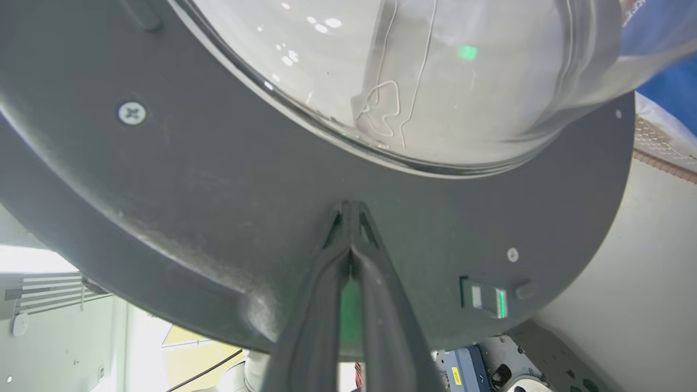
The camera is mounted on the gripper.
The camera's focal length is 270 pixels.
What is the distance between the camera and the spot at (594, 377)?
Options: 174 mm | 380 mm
380 mm
